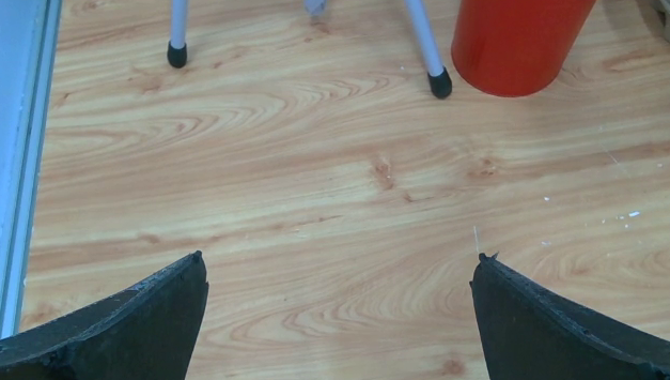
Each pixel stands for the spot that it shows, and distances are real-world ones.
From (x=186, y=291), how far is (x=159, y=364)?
0.02 metres

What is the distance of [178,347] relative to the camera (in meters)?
0.12

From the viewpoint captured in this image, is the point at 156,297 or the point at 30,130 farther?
the point at 30,130

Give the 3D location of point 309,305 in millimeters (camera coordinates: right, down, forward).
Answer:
(-21, 93, 368)

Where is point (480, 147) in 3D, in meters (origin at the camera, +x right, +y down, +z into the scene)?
(0.130, -0.038, 0.414)

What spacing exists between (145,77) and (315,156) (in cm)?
20.5

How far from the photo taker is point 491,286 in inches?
5.12

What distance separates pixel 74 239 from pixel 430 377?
0.33 meters

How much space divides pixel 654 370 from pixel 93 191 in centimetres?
45.7

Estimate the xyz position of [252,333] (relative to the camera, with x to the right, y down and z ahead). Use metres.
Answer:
(-0.065, 0.114, 0.362)

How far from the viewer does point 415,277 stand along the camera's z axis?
1.212ft

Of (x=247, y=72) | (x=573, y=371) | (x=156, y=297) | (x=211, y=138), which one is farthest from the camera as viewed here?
(x=247, y=72)

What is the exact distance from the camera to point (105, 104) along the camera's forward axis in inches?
18.63

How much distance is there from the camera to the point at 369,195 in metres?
0.40

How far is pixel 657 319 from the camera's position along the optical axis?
33.8 centimetres

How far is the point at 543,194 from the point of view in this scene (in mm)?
389

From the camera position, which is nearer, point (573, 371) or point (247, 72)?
point (573, 371)

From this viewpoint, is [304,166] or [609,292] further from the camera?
[304,166]

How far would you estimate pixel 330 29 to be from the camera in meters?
0.49

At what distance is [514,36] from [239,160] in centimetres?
25.8

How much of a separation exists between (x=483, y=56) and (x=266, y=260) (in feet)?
0.84

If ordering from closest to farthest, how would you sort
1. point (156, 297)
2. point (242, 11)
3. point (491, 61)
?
point (156, 297) → point (491, 61) → point (242, 11)

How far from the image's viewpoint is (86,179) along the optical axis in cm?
43.8
